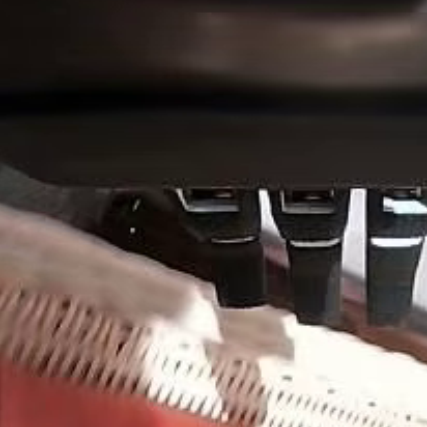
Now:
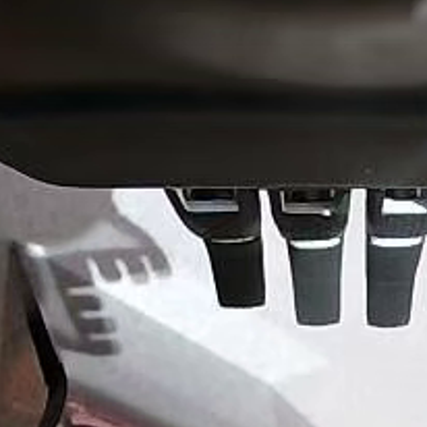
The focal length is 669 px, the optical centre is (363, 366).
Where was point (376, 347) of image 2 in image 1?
out of view
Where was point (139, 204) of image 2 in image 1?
hidden
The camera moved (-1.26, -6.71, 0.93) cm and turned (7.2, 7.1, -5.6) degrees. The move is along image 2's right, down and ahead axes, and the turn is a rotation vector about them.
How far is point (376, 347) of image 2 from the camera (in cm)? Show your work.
In image 1: out of view, so can't triangulate
Depth by eye ≈ 80.2 cm
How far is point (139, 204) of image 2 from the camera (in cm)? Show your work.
In image 1: hidden, so can't triangulate
Depth by eye ≈ 59.9 cm
